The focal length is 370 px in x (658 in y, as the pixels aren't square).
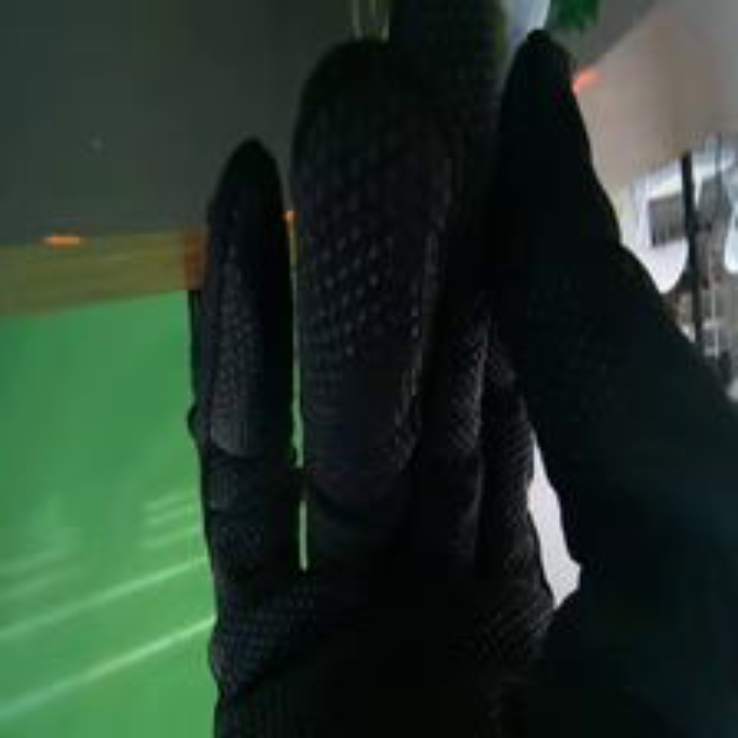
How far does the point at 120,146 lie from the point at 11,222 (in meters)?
0.08

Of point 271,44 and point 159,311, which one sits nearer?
point 271,44

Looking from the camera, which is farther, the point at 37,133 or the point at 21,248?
the point at 21,248

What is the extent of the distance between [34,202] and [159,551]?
105.7 centimetres

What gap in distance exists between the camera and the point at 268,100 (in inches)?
6.94

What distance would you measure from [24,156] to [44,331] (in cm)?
113.3

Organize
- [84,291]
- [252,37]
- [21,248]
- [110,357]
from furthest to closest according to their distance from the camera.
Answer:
[110,357] > [84,291] > [21,248] > [252,37]

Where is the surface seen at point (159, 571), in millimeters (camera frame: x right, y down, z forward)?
(-624, 338, 1082)

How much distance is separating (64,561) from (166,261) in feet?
3.43

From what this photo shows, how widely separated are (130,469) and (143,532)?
10.9 centimetres

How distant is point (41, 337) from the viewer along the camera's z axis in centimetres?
101.1

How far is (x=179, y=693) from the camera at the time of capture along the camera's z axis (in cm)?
109.4

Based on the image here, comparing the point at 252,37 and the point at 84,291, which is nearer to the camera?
the point at 252,37

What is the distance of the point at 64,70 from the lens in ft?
0.45

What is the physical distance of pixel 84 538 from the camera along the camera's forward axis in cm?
102.7

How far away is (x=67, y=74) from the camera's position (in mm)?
137

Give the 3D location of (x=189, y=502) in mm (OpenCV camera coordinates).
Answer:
(-548, 228, 1106)

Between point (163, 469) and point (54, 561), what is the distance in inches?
11.64

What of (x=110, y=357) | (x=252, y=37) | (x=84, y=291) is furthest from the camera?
(x=110, y=357)

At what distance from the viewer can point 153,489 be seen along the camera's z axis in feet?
3.54

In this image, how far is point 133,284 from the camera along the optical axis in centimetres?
32.6

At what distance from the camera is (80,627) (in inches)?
40.12

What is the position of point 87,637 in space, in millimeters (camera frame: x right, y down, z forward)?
(-792, 423, 1023)
